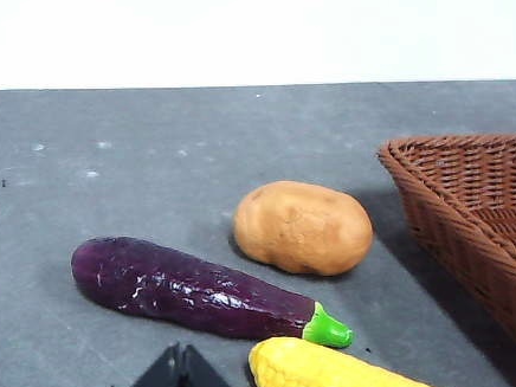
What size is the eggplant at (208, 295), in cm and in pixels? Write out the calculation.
Actual size ≈ 16.8 cm
Opposite edges: (72, 261), (352, 331)
Size in pixels = √((352 - 72)² + (331 - 261)²) = 289 px
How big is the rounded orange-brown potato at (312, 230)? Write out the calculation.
Actual size ≈ 8.9 cm
Opposite edges: (236, 211), (369, 245)
Size in pixels = √((369 - 236)² + (245 - 211)²) = 137 px
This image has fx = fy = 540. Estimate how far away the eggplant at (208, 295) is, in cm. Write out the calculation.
Depth = focal length · actual size / size in pixels = 540 · 16.8 / 289 = 31.4 cm
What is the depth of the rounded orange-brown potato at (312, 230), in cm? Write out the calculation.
Depth = focal length · actual size / size in pixels = 540 · 8.9 / 137 = 35.1 cm
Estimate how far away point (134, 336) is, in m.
0.309
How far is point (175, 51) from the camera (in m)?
0.709
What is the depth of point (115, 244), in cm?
32.6
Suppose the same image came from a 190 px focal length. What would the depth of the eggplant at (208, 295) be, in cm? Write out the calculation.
Depth = focal length · actual size / size in pixels = 190 · 16.8 / 289 = 11.0 cm
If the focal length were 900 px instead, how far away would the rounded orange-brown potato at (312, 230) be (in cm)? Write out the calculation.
Depth = focal length · actual size / size in pixels = 900 · 8.9 / 137 = 58.5 cm
